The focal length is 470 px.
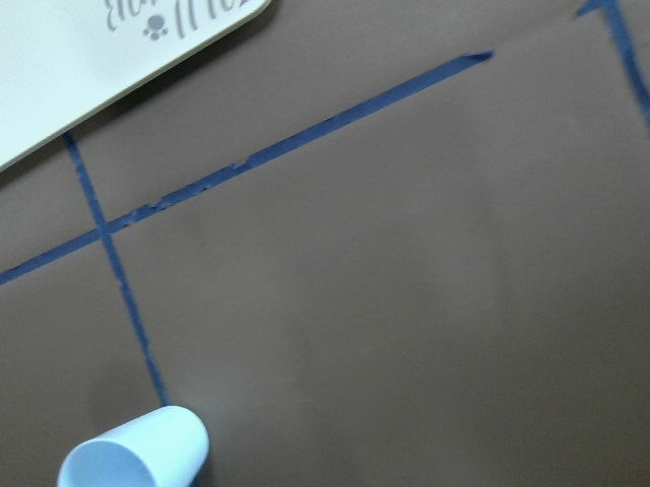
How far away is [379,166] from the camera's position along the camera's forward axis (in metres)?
0.33

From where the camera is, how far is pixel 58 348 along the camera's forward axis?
403 mm

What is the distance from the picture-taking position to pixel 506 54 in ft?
1.02

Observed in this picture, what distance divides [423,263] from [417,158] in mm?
73

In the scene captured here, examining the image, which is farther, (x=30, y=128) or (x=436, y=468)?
(x=30, y=128)

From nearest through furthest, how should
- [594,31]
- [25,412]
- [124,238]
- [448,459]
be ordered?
1. [594,31]
2. [448,459]
3. [124,238]
4. [25,412]

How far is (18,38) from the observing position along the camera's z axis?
395 mm

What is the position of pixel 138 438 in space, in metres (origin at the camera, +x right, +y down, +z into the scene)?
(-0.123, 0.129, 0.308)

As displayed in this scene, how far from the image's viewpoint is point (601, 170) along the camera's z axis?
11.88 inches

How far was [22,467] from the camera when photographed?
1.377 feet

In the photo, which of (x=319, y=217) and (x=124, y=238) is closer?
(x=319, y=217)

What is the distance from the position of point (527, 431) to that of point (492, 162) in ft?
0.61

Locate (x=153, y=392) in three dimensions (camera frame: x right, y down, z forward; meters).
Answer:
(-0.141, 0.123, 0.384)

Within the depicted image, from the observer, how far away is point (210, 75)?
14.06 inches

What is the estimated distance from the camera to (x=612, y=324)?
305mm

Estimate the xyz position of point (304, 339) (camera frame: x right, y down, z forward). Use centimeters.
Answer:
(-1.7, 7.3, 35.2)

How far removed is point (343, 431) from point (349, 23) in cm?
29.6

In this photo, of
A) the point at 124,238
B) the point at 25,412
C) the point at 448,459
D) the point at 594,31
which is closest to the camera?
the point at 594,31

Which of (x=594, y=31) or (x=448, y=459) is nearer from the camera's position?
(x=594, y=31)

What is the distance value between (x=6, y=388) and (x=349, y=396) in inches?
12.31

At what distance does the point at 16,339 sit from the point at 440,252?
1.219 feet

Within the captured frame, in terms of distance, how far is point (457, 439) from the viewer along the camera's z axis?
0.33 meters

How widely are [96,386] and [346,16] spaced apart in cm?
35.6
